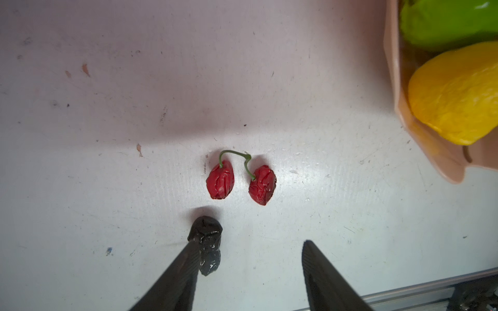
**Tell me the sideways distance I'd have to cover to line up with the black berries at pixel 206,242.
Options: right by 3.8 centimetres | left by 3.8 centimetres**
left by 3.8 centimetres

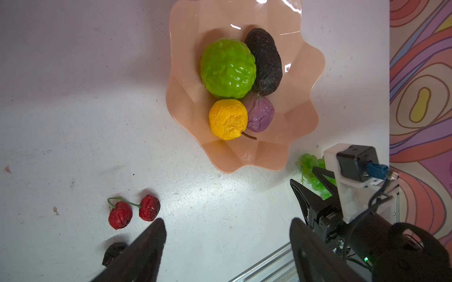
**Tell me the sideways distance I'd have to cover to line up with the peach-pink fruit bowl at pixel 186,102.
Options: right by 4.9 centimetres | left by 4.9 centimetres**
left by 4.9 centimetres

